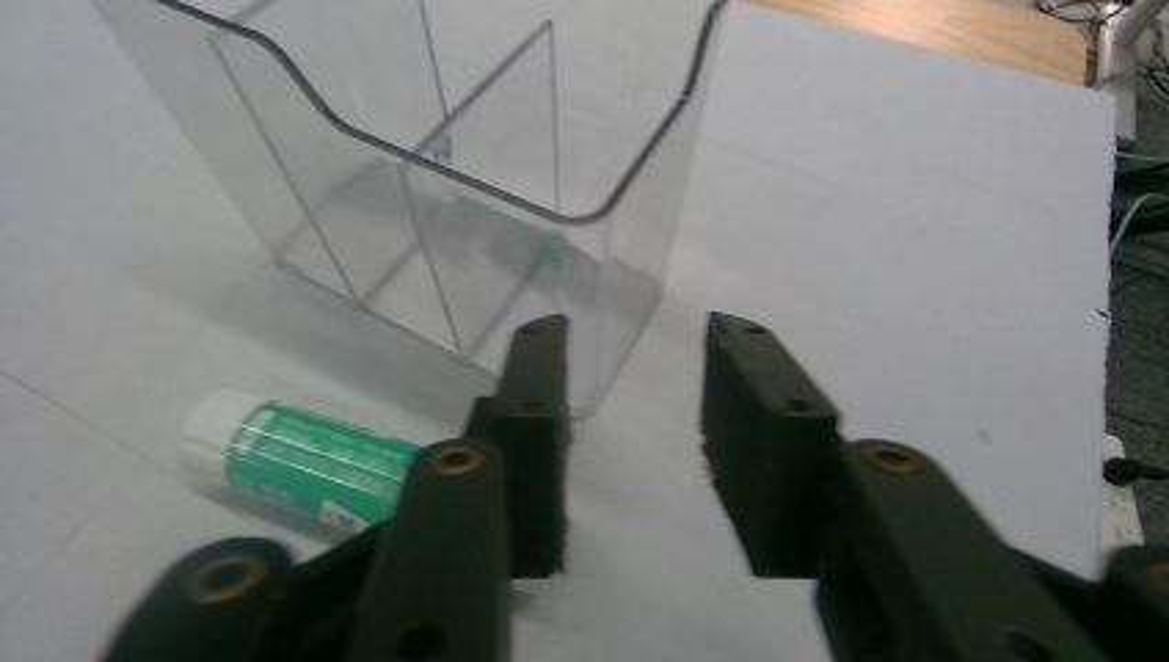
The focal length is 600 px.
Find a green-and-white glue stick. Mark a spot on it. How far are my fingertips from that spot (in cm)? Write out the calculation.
Where the fingertips would meet: pixel (630, 376), depth ≈ 11.2 cm
Green-and-white glue stick: pixel (323, 467), depth ≈ 14.3 cm
Ahead = object depth - fingertip depth = 14.3 - 11.2 = 3.1 cm
Right of the fingertips ≈ -7.1 cm
Down from the fingertips ≈ 2.4 cm
Distance = √(ahead² + right² + down²) = √(3.1² + (-7.1)² + 2.4²) = 8.1 cm
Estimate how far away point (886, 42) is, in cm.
27.4
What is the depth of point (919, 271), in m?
0.21
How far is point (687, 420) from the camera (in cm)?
17.8
